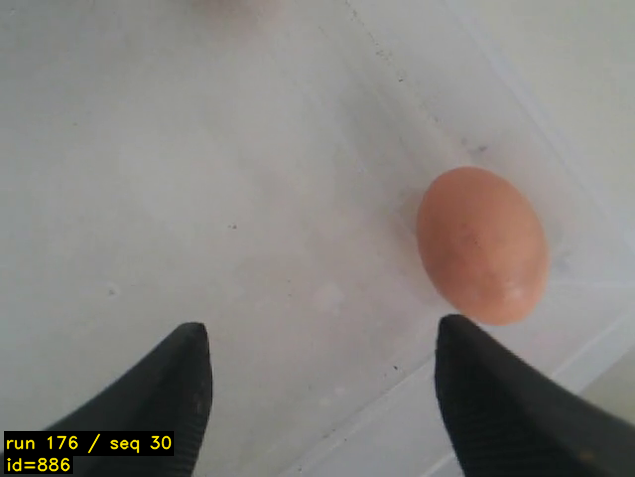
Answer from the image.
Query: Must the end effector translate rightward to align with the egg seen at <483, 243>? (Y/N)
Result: Y
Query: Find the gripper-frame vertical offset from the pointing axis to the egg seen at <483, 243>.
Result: Looks like 0.008 meters up.
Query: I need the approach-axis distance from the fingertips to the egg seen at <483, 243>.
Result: Roughly 0.050 meters ahead of the tips.
